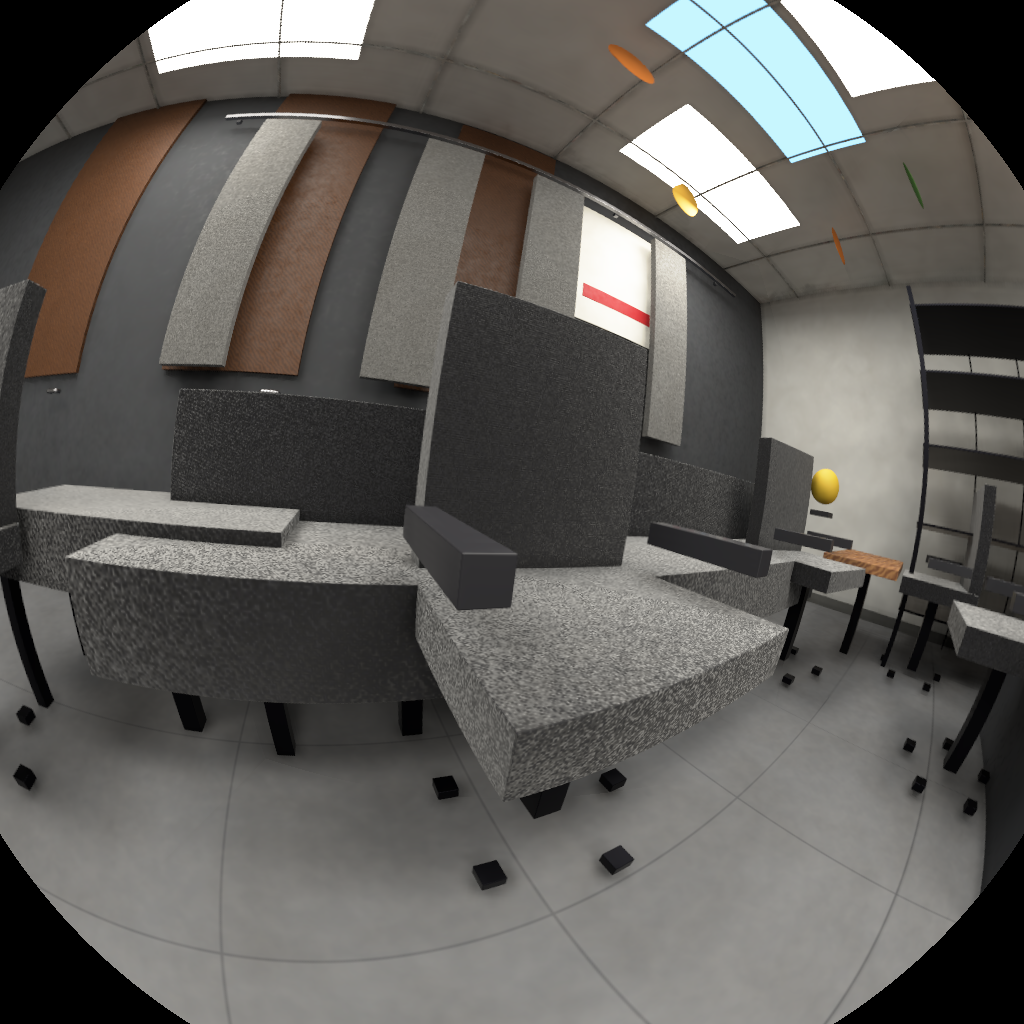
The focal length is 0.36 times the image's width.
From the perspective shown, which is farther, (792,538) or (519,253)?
(519,253)

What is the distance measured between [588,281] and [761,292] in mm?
2480

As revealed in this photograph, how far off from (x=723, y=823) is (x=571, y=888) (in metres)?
0.429

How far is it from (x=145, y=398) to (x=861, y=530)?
16.326 ft

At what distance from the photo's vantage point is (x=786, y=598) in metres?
1.229

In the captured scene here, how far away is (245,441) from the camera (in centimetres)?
76.0

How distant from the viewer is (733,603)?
3.213 ft

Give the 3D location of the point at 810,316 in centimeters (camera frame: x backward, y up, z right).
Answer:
(-244.5, 199.0, 303.9)

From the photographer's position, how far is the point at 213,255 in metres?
0.964

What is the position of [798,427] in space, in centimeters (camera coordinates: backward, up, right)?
(-273.9, 82.9, 281.0)

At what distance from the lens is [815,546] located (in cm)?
110.7

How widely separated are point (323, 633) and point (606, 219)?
2.862 metres

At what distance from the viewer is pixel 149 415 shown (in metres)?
1.082

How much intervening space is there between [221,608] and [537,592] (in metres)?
0.501

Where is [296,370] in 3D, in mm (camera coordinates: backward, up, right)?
(-1381, 648, -986)

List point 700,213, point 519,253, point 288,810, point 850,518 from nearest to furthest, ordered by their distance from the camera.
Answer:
1. point 288,810
2. point 519,253
3. point 700,213
4. point 850,518

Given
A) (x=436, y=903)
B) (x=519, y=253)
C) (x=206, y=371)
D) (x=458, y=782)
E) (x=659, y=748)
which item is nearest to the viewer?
(x=436, y=903)

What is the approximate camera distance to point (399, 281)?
1396 millimetres

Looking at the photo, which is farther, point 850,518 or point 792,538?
point 850,518

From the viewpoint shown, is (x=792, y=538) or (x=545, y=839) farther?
(x=792, y=538)

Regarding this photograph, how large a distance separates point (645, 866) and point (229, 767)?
0.981m

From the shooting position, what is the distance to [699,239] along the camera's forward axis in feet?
7.539

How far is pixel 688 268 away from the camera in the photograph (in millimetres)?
2386
